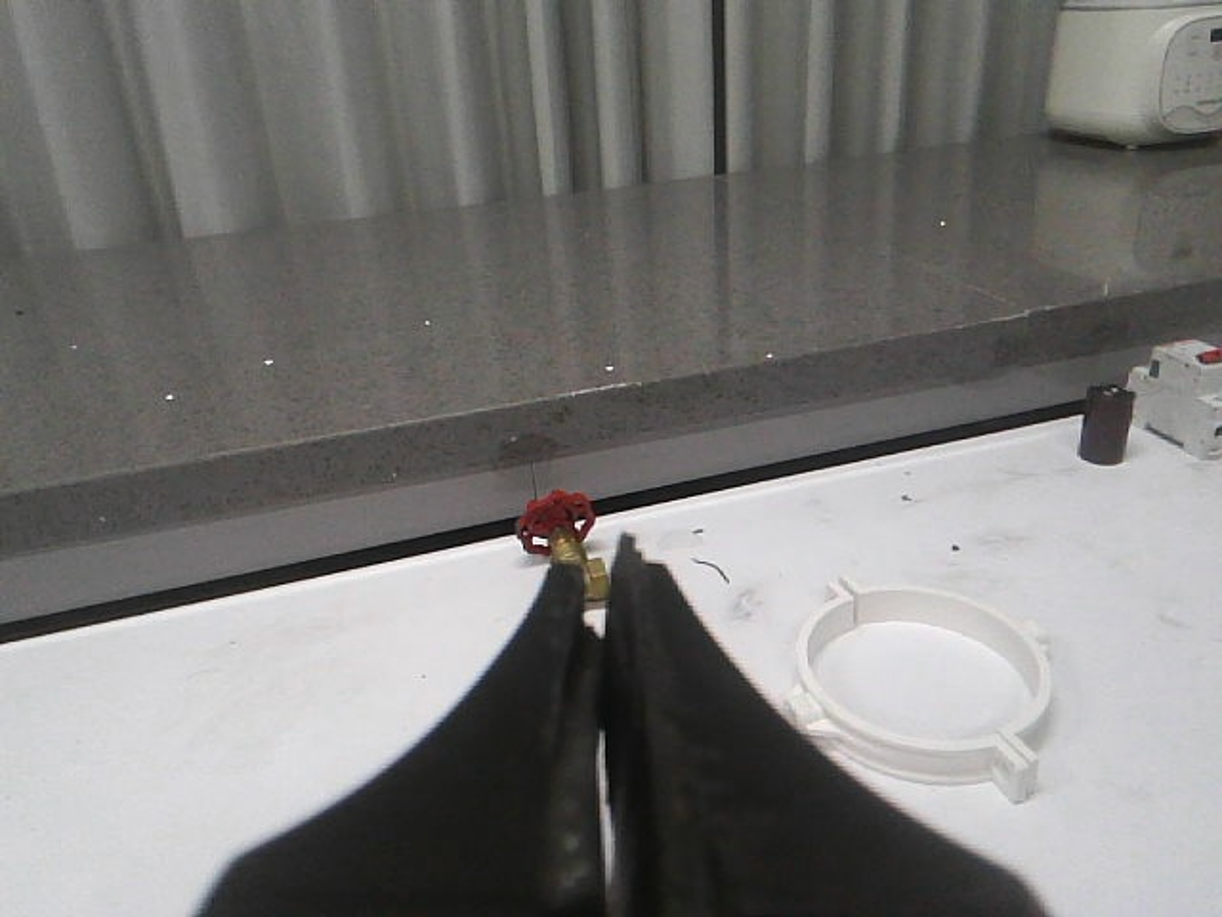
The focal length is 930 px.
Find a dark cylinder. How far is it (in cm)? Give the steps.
Location: (1110, 402)
Edge pixels: (1101, 462), (1112, 384)
Size in pixels = sqrt((1112 - 1101)^2 + (462 - 384)^2) = 79 px
True size ≈ 5.6 cm
Distance = focal length * true size / size in pixels = 930 * 5.6 / 79 = 65.9 cm
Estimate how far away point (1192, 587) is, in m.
0.535
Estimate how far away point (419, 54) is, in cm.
114.4
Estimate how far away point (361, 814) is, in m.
0.066
